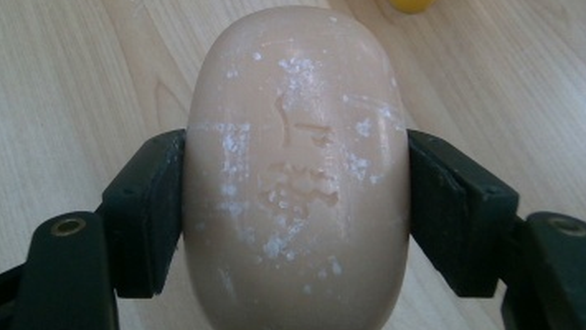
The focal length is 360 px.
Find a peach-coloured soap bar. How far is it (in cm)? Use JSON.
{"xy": [296, 182], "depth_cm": 6.8}
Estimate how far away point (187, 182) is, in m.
0.079
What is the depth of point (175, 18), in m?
0.193
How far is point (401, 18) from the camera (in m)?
0.199
